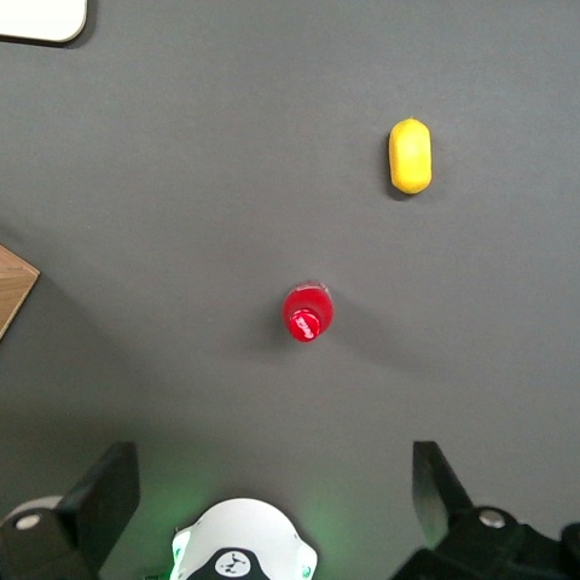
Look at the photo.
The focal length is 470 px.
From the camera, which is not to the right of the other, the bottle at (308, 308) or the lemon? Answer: the bottle
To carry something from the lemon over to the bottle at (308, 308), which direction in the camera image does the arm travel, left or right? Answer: left
